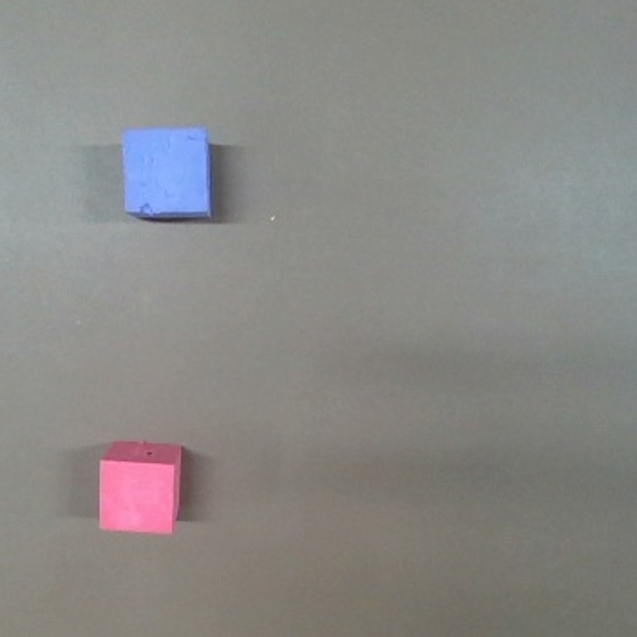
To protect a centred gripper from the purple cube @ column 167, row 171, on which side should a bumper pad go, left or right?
Left.
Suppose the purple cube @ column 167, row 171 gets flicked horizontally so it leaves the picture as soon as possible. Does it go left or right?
Left.
